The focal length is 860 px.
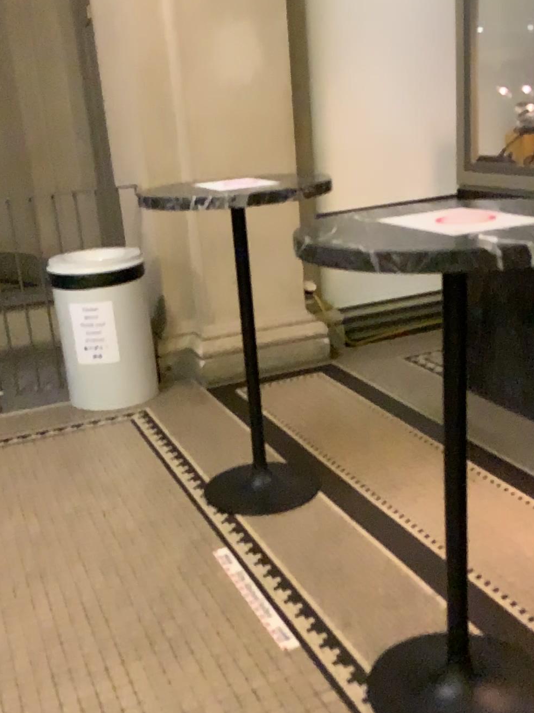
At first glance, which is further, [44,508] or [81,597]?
[44,508]

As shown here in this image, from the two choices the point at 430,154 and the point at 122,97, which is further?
the point at 430,154

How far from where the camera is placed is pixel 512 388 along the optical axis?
371 cm

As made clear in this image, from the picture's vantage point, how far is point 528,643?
2.16 m

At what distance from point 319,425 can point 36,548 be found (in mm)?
1352

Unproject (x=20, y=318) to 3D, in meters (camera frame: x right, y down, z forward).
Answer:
(-1.27, -0.19, 4.47)

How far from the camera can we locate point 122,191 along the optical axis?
4.87 metres

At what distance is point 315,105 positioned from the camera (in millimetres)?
4652

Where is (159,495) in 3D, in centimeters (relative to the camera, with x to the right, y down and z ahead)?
(-40, 52, 319)

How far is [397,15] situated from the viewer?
471 centimetres

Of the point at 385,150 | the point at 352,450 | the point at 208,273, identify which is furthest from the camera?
the point at 385,150

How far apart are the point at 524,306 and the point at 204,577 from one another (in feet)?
5.92

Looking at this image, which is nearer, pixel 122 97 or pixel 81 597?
pixel 81 597

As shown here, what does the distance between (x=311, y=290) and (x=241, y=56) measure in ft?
4.02

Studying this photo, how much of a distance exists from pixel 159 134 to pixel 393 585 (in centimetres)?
273

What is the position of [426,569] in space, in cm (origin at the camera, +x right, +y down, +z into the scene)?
(48, 64, 255)

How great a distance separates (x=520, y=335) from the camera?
3614 mm

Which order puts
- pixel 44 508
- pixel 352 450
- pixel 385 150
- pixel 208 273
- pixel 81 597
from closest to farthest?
1. pixel 81 597
2. pixel 44 508
3. pixel 352 450
4. pixel 208 273
5. pixel 385 150

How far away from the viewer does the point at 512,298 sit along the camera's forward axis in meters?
3.63

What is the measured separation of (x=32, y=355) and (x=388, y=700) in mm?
3072

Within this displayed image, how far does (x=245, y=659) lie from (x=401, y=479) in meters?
1.15

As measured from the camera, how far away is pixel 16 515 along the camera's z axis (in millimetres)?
3136

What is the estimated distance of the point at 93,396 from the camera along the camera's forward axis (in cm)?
415
